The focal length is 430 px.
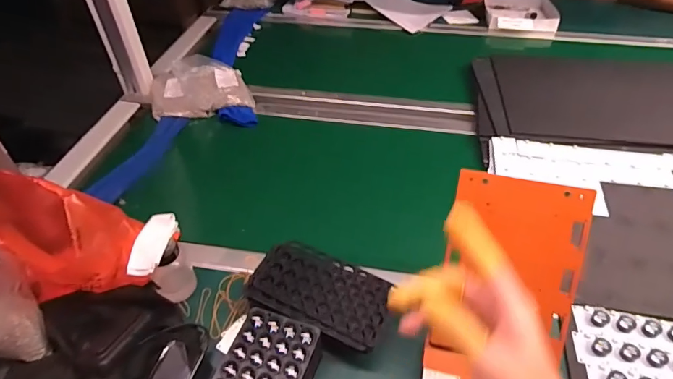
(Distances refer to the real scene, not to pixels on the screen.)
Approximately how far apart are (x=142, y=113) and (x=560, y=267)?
3.094 ft

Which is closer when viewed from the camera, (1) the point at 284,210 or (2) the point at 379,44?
(1) the point at 284,210

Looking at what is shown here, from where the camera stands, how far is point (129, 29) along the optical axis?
977mm

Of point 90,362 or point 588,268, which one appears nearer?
point 90,362

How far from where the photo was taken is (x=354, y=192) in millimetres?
1072

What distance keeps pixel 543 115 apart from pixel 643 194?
0.893ft

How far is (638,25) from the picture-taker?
167.2cm

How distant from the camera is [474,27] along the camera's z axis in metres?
1.343

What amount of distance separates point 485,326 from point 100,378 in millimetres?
490

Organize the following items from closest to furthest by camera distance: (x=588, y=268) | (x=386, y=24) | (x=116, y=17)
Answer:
(x=588, y=268) < (x=116, y=17) < (x=386, y=24)

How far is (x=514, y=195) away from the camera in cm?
53.2

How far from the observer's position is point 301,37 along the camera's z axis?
1363 mm

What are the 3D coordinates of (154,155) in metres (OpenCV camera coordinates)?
(-0.393, -0.073, 0.925)

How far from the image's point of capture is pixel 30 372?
54.3cm

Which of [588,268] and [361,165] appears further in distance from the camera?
[361,165]

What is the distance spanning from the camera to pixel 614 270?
686 mm

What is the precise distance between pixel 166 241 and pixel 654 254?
0.772m

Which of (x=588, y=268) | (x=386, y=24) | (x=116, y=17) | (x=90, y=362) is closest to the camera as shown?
(x=90, y=362)

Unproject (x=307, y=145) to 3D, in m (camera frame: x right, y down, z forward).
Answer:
(-0.070, -0.108, 1.043)

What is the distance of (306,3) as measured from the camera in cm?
138.2

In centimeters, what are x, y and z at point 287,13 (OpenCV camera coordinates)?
(-15.9, -57.5, 140.0)

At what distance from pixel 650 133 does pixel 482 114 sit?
352 mm

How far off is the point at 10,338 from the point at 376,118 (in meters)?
0.809
